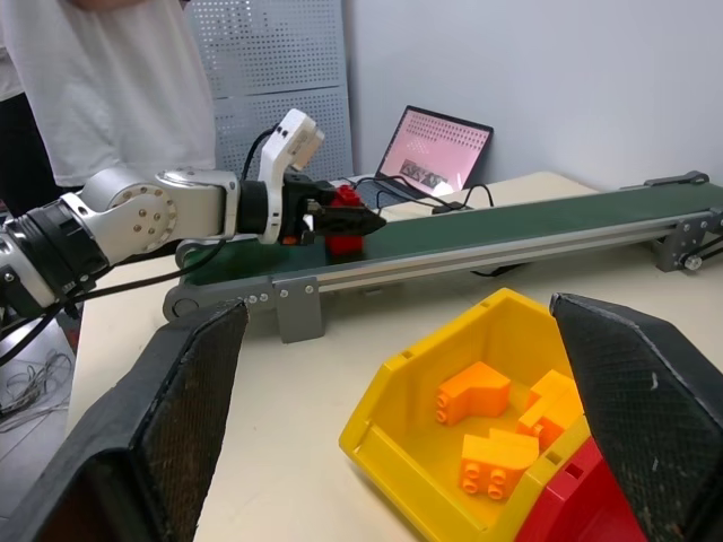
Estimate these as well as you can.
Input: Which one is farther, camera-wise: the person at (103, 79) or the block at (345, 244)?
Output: person
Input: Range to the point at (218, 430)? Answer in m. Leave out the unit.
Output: 0.080
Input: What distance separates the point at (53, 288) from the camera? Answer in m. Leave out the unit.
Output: 0.308
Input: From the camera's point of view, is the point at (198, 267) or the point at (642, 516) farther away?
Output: point at (198, 267)
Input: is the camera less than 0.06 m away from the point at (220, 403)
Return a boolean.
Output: false
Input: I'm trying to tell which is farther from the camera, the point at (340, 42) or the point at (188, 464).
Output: point at (340, 42)
